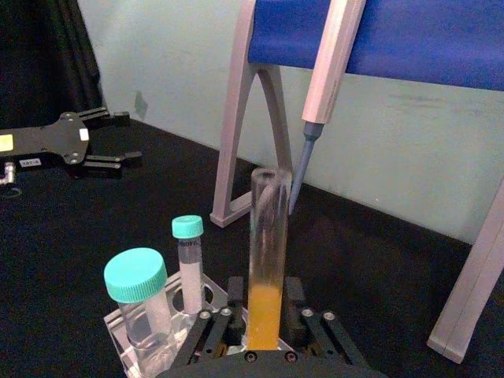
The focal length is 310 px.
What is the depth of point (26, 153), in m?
0.315
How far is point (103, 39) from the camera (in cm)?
79.8
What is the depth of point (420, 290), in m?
0.314
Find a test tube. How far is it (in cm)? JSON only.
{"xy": [187, 226], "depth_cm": 21.3}
